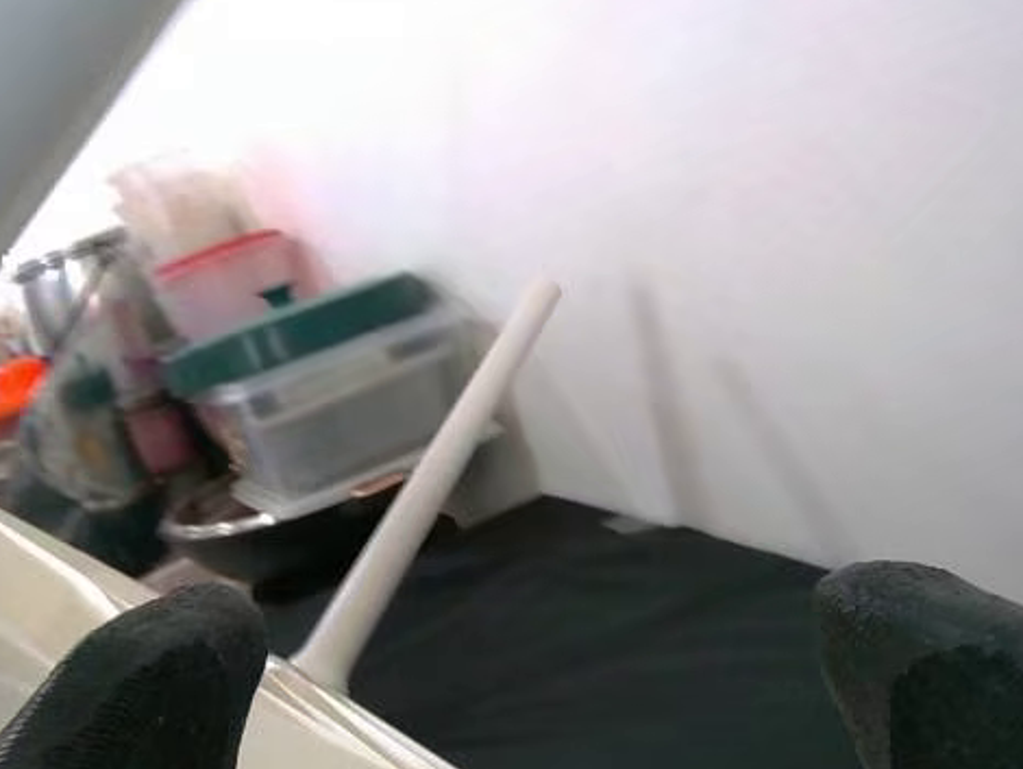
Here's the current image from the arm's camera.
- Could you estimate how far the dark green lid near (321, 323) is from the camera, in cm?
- 99.1 cm
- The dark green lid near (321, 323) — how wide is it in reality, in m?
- 0.058 m
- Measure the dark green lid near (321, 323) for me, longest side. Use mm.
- 323 mm
